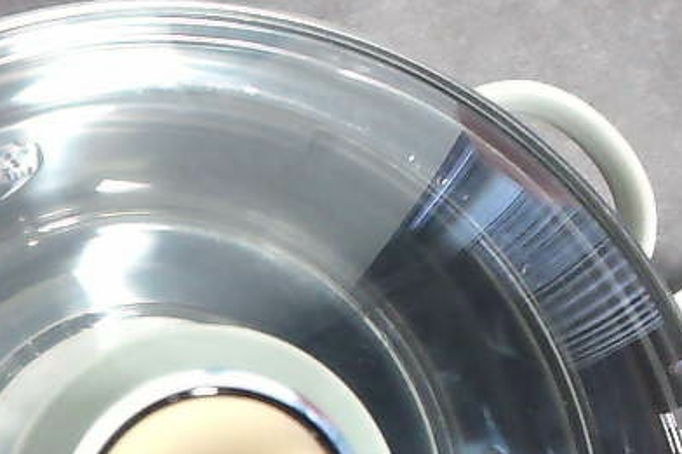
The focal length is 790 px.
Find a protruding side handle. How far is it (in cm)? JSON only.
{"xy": [531, 100], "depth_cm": 21.4}
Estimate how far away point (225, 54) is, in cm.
19.0
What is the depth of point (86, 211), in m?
0.21
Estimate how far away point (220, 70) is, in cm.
19.2
